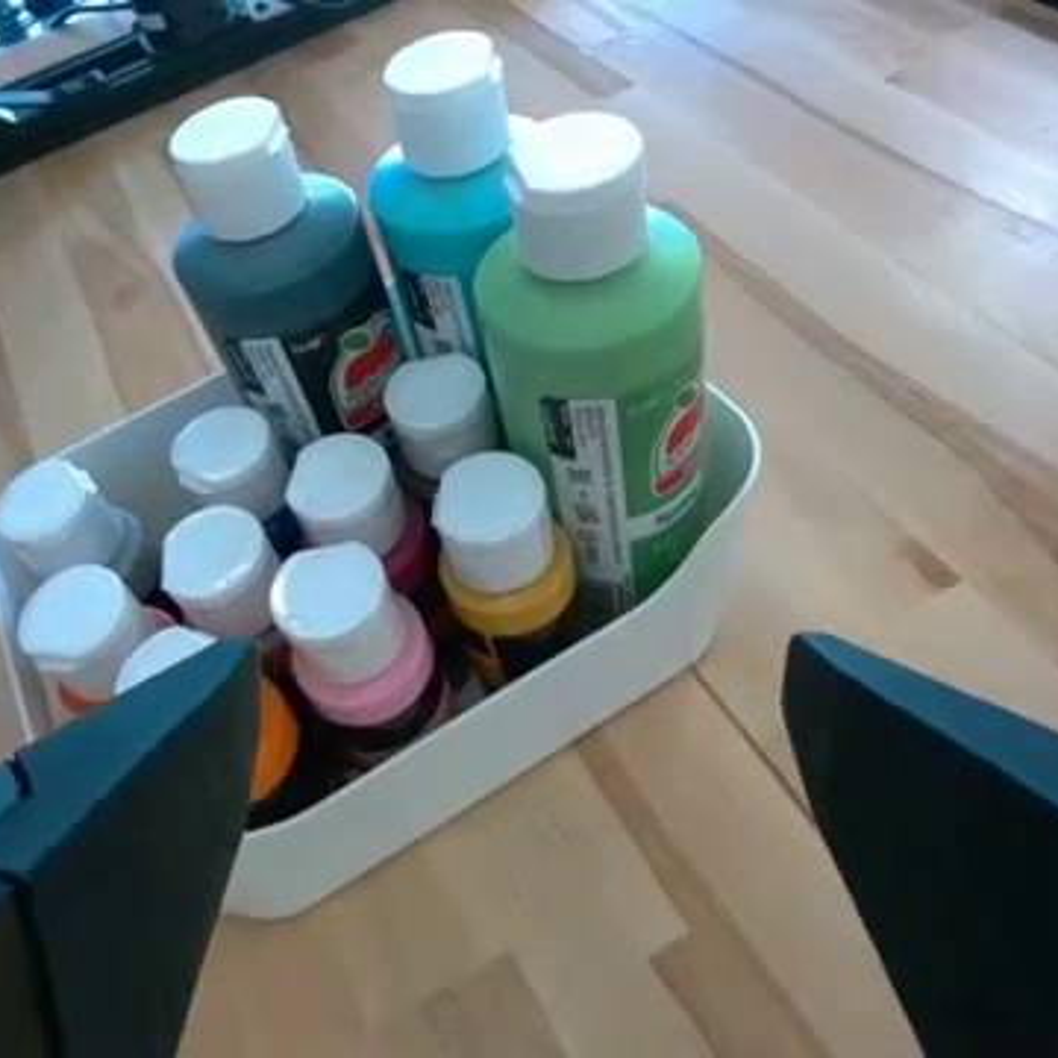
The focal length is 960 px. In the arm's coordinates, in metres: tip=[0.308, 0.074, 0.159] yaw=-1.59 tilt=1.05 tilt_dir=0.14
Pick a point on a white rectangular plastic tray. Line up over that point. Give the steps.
White rectangular plastic tray: at (307, 853)
Going straight down, the gripper lands at: (676, 1008)
Error right in the image ≈ -0.087 m
Error up in the image ≈ 0.032 m
Image right, in the arm's axes = (cos(yaw), sin(yaw)) = (cos(-1.59), sin(-1.59)) = (-0.019, -1.000)
Image up, in the arm's axes = (-sin(yaw), cos(yaw)) = (1.000, -0.019)
Move = error right × image right + error up × image up = -0.087 × (-0.019, -1.000) + 0.032 × (1.000, -0.019) = (0.034, 0.086) m
Target = tip + move = (0.308, 0.074) + (0.034, 0.086) = (0.342, 0.160) m
Distance to move = √(0.034² + 0.086²) = 0.092 m
Lined up already (within 0.02 m)? 0.092 ≥ 0.02, so no
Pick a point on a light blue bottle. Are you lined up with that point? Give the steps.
Light blue bottle: at (439, 180)
Going straight down, the gripper lands at: (676, 1008)
Error right in the image ≈ -0.024 m
Error up in the image ≈ 0.153 m
Image right, in the arm's axes = (cos(yaw), sin(yaw)) = (cos(-1.59), sin(-1.59)) = (-0.019, -1.000)
Image up, in the arm's axes = (-sin(yaw), cos(yaw)) = (1.000, -0.019)
Move = error right × image right + error up × image up = -0.024 × (-0.019, -1.000) + 0.153 × (1.000, -0.019) = (0.153, 0.021) m
Target = tip + move = (0.308, 0.074) + (0.153, 0.021) = (0.461, 0.095) m
Distance to move = √(0.153² + 0.021²) = 0.154 m
Lined up (within 0.02 m)? 0.154 ≥ 0.02, so no
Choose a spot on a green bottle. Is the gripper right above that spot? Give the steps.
Green bottle: at (589, 280)
Going straight down, the gripper lands at: (676, 1008)
Error right in the image ≈ 0.008 m (measured parallel to the ground, though from here the point appears left of the landing spot)
Error up in the image ≈ 0.105 m
Image right, in the arm's axes = (cos(yaw), sin(yaw)) = (cos(-1.59), sin(-1.59)) = (-0.019, -1.000)
Image up, in the arm's axes = (-sin(yaw), cos(yaw)) = (1.000, -0.019)
Move = error right × image right + error up × image up = 0.008 × (-0.019, -1.000) + 0.105 × (1.000, -0.019) = (0.105, -0.010) m
Target = tip + move = (0.308, 0.074) + (0.105, -0.010) = (0.413, 0.064) m
Distance to move = √(0.105² + (-0.010)²) = 0.105 m
Lined up (within 0.02 m)? 0.105 ≥ 0.02, so no
